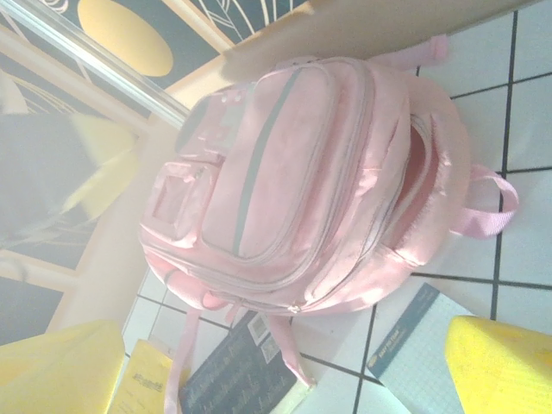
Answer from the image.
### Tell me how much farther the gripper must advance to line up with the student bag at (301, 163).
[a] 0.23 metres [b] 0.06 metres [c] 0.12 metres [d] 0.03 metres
a

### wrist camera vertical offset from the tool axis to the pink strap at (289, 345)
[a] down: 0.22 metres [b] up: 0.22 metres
a

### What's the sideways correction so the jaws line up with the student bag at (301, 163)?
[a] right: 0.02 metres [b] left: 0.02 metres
a

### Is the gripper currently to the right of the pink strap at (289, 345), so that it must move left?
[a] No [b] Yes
a

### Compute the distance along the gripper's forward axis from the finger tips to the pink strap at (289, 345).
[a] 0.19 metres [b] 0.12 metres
a

